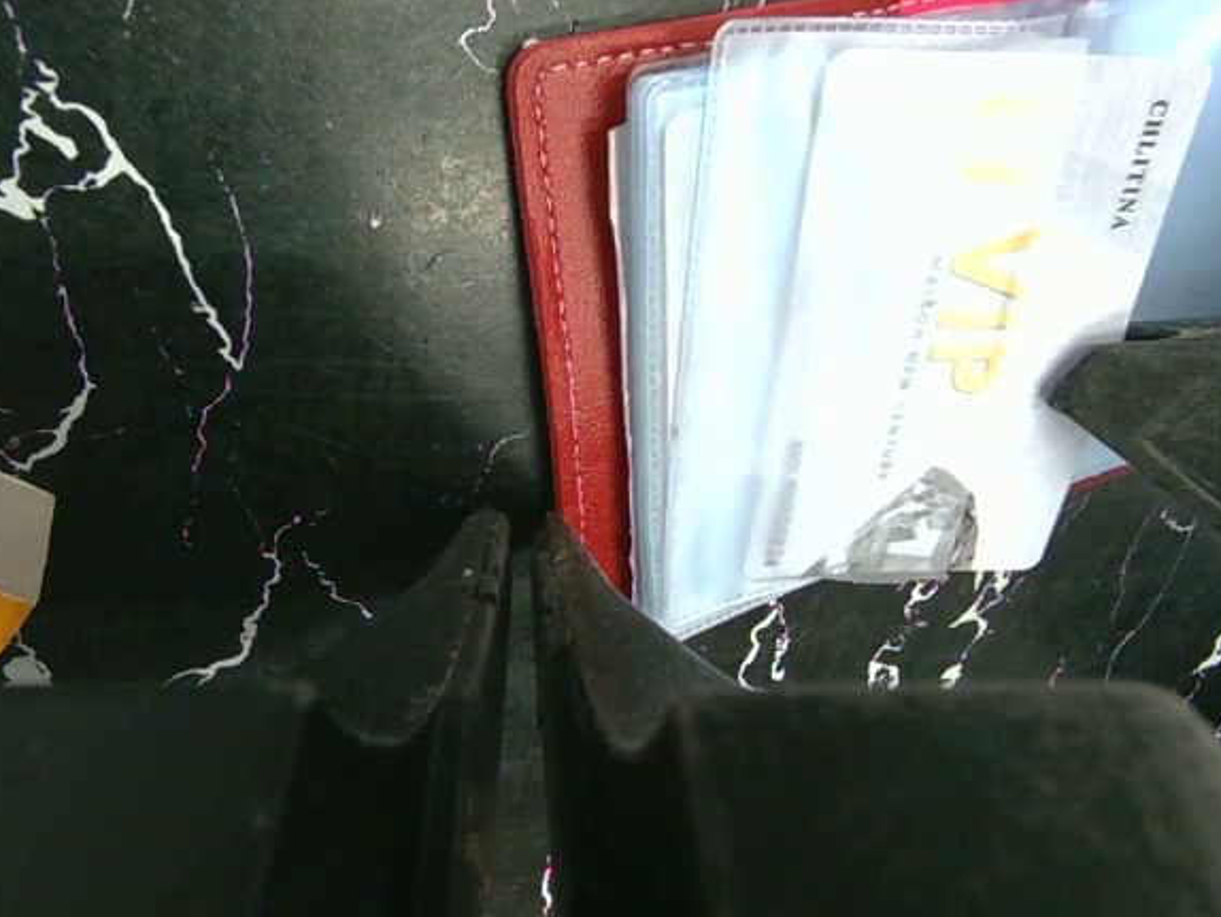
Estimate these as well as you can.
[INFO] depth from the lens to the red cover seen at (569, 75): 0.116 metres
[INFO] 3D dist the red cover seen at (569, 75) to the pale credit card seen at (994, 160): 0.060 metres
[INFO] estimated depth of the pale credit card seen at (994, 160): 0.125 metres
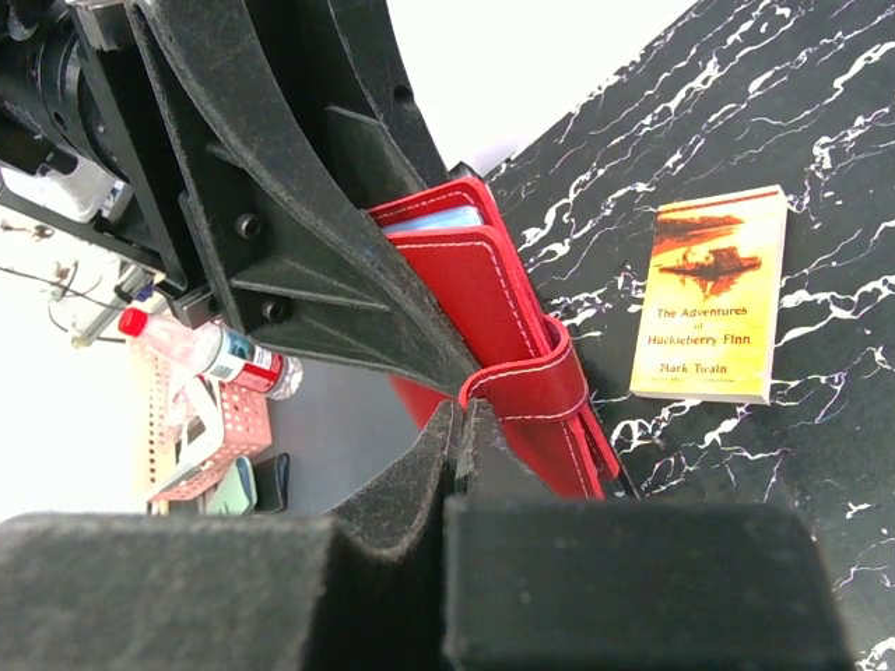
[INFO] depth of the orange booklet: 0.497 metres
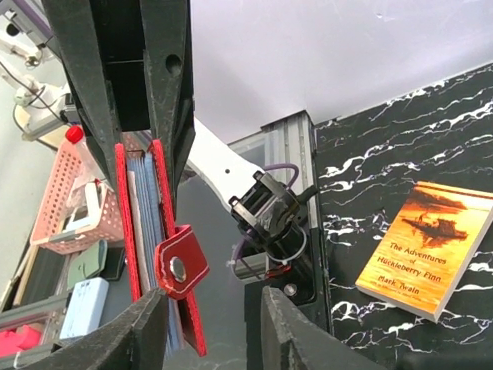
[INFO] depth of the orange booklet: 0.532 metres
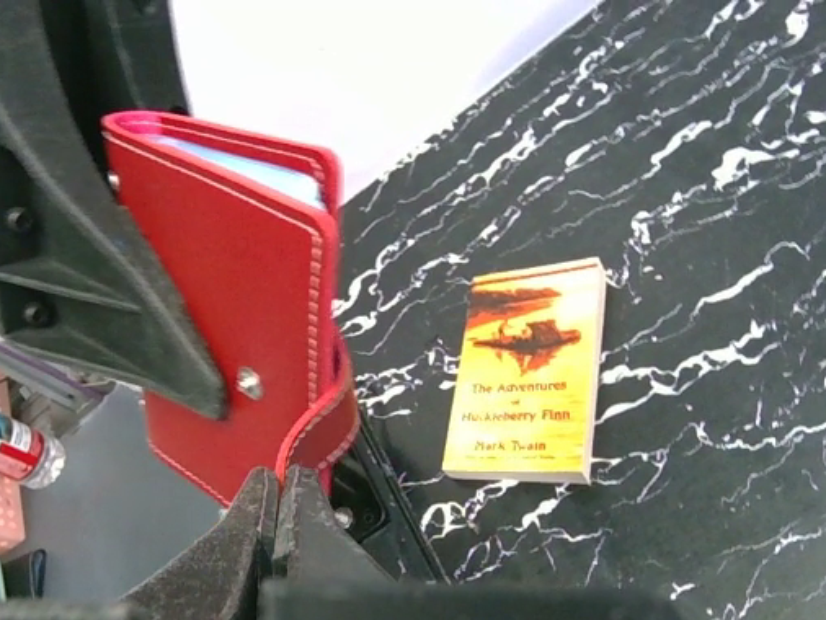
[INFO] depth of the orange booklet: 0.550 metres
